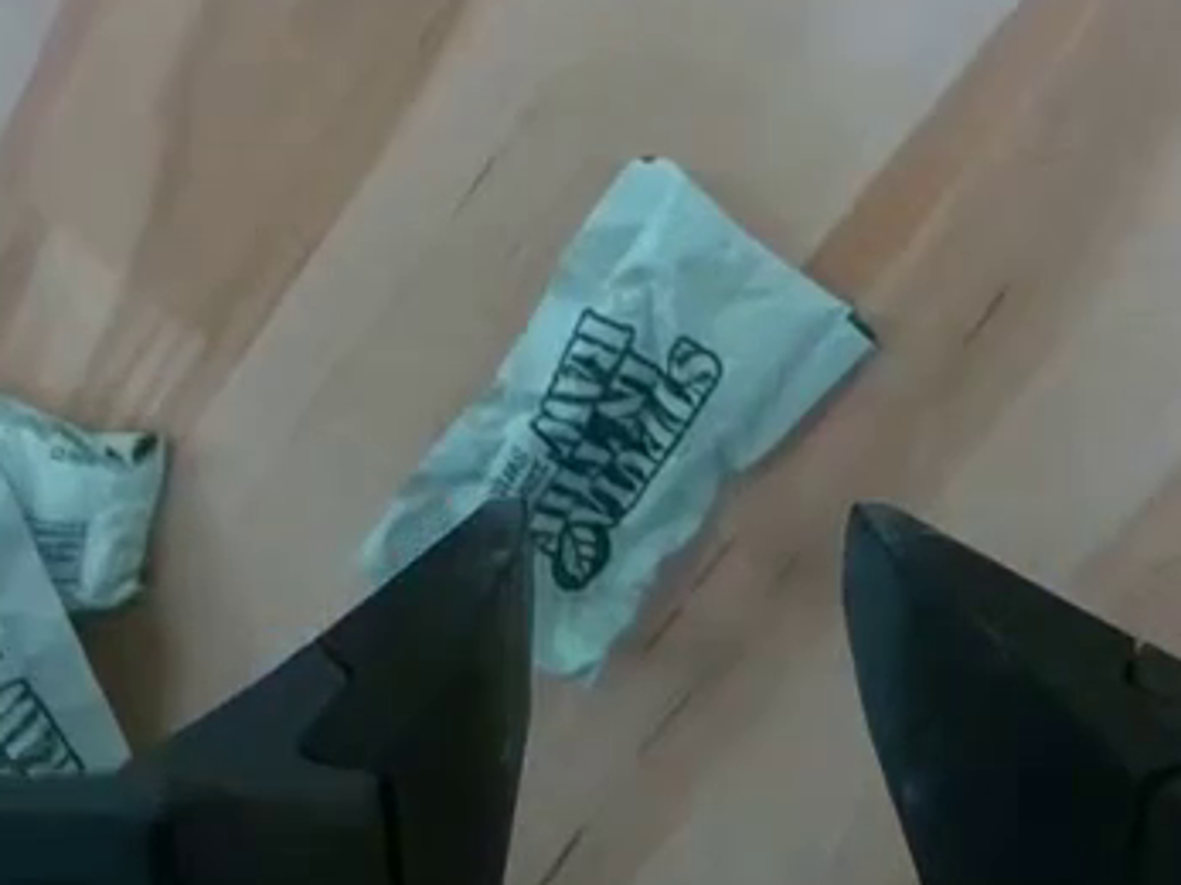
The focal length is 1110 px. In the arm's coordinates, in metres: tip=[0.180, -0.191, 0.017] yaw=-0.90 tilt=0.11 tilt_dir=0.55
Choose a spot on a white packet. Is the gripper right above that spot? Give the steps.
White packet: pixel (685, 348)
Going straight down, the gripper lands at: (682, 504)
Error right in the picture ≈ 0.001 m
Error up in the picture ≈ 0.017 m
Picture right, in the arm's axes = (cos(yaw), sin(yaw)) = (cos(-0.90), sin(-0.90)) = (0.622, -0.783)
Picture up, in the arm's axes = (-sin(yaw), cos(yaw)) = (0.783, 0.622)
Move = error right × picture right + error up × picture up = 0.001 × (0.622, -0.783) + 0.017 × (0.783, 0.622) = (0.014, 0.010) m
Target = tip + move = (0.180, -0.191) + (0.014, 0.010) = (0.194, -0.181) m
Distance to move = √(0.014² + 0.010²) = 0.017 m
Lined up (within 0.02 m)? 0.017 < 0.02, so yes
